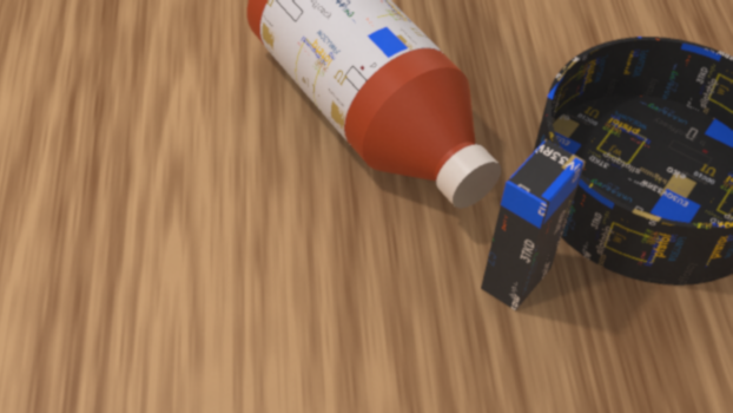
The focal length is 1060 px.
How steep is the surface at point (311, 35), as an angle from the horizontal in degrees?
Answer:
49
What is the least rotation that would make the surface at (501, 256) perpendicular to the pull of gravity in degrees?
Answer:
90
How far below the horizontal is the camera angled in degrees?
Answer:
51
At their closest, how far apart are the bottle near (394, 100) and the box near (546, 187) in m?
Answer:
0.023
